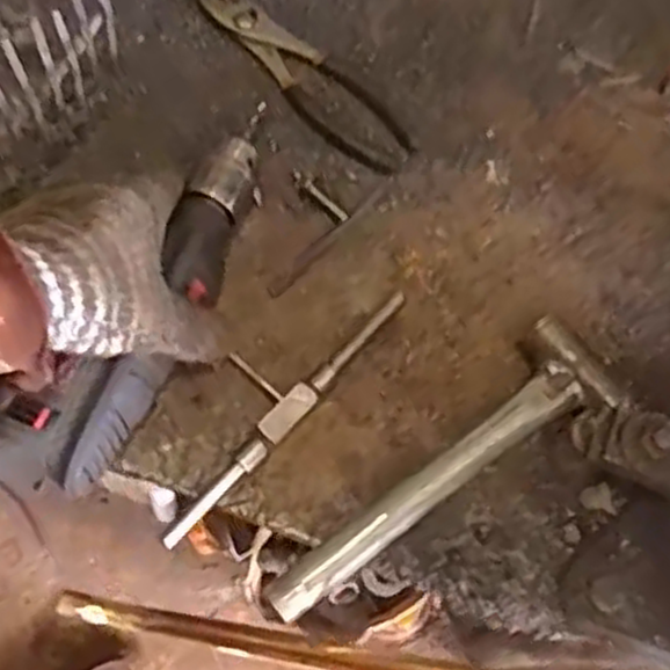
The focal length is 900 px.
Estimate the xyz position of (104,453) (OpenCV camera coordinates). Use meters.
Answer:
(-0.129, 0.067, 0.494)

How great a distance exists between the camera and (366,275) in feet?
1.948

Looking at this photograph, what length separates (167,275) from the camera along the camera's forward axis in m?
0.489

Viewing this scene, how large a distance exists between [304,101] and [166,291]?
0.699 feet

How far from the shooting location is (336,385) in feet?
1.836

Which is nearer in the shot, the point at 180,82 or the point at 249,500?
the point at 249,500

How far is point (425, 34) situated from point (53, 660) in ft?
3.400

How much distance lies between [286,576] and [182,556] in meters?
0.843

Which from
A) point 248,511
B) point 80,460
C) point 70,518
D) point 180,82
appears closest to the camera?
point 80,460

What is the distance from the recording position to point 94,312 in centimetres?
43.7

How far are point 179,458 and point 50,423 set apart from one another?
0.089m

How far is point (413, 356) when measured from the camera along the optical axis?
1.877 feet

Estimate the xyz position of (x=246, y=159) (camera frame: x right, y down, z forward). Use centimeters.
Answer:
(-5.7, -11.2, 56.5)

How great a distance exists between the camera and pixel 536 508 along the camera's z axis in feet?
1.780

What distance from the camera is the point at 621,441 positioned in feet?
1.640

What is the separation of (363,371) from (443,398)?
0.051 metres

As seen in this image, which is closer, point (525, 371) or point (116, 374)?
point (116, 374)

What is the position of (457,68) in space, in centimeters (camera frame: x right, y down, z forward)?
(8.5, -18.8, 64.1)

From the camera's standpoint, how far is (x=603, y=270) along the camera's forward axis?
1.978ft

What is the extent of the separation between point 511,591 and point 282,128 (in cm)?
33.8

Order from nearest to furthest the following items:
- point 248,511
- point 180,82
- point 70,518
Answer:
1. point 248,511
2. point 180,82
3. point 70,518

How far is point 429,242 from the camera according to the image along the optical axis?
602mm

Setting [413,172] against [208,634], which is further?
[413,172]
